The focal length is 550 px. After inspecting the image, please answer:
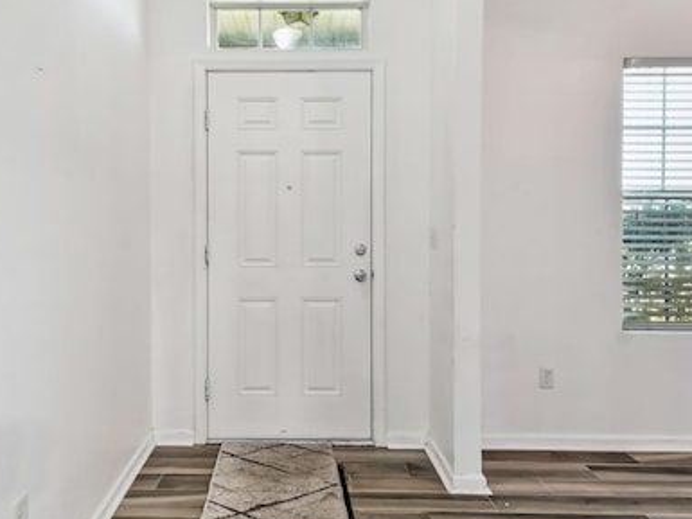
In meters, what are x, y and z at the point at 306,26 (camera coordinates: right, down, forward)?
(-0.22, -1.29, 2.98)

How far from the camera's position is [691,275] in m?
3.13

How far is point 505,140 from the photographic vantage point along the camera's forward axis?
2.99m

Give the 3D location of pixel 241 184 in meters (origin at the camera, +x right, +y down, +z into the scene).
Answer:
(-0.57, -0.41, 2.93)

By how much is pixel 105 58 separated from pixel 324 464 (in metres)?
2.12

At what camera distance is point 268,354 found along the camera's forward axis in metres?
3.01

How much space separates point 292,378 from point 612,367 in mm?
1693

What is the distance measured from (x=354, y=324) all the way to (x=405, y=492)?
87cm

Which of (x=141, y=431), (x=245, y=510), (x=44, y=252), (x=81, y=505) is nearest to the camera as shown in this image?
(x=44, y=252)

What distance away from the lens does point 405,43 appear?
2.93 metres

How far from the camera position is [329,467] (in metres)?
2.73

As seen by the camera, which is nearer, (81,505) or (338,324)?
(81,505)

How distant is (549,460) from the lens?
296 cm

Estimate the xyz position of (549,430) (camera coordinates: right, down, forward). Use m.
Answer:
(1.06, 0.90, 3.10)

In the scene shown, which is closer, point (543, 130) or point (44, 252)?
point (44, 252)

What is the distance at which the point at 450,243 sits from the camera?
262 cm

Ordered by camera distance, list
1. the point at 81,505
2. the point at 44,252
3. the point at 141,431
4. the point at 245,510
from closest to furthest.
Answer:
the point at 44,252, the point at 81,505, the point at 245,510, the point at 141,431

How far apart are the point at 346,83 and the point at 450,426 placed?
1797 mm

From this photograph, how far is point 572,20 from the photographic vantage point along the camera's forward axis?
9.77 ft

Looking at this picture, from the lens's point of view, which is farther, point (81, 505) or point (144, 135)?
point (144, 135)

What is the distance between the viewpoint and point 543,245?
304cm

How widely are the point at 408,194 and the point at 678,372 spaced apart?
5.57 ft

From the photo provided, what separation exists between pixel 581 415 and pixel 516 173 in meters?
1.33
